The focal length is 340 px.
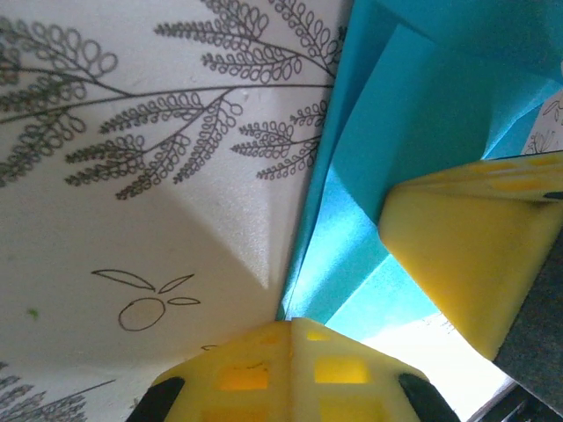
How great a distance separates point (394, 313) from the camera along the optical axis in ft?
0.41

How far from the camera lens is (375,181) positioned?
3.41 inches

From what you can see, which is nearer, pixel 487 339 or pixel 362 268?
pixel 487 339

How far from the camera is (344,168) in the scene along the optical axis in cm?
7.9

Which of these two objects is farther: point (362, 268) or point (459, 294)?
point (362, 268)

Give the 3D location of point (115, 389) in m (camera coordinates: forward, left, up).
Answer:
(0.071, 0.035, -0.037)

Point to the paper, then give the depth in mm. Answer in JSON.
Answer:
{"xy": [413, 114], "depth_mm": 85}

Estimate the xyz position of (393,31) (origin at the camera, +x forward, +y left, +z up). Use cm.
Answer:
(7.1, -2.3, 3.8)

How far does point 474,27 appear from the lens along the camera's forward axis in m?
0.08

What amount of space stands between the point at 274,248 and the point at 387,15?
0.05 m

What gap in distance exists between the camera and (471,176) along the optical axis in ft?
0.28

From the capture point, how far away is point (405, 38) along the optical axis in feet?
0.24

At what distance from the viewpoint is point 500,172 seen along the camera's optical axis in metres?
0.08

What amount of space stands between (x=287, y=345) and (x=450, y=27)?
0.08 m

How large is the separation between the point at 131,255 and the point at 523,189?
0.254ft

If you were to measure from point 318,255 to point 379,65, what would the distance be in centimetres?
4.6

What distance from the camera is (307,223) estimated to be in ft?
0.26
